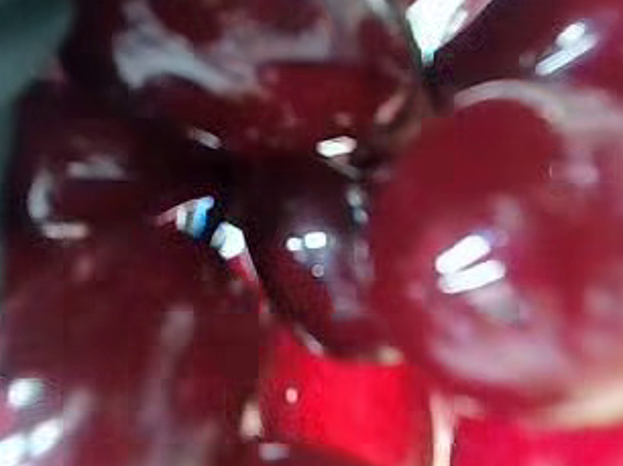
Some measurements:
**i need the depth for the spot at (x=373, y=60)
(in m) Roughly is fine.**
0.07

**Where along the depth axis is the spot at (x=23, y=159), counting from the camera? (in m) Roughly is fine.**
0.07

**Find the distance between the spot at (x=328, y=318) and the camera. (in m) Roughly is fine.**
0.08

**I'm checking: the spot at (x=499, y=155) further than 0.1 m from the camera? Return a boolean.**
false

